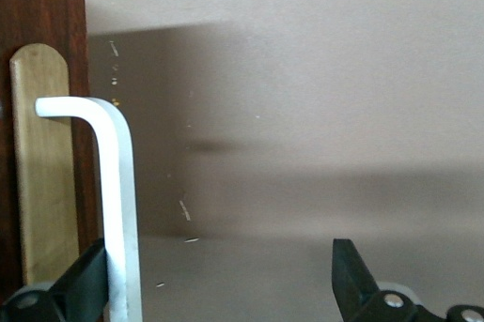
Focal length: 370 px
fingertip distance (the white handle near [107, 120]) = 3.0in
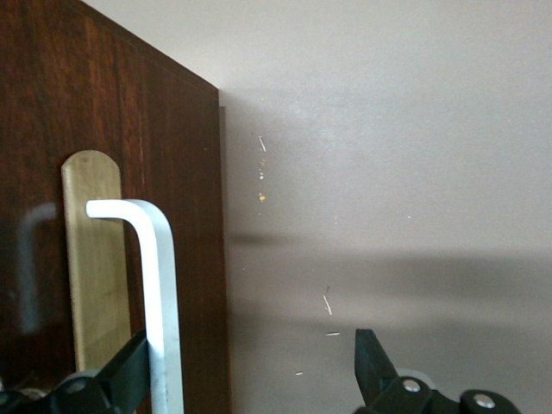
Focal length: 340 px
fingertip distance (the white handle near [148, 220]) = 3.1in
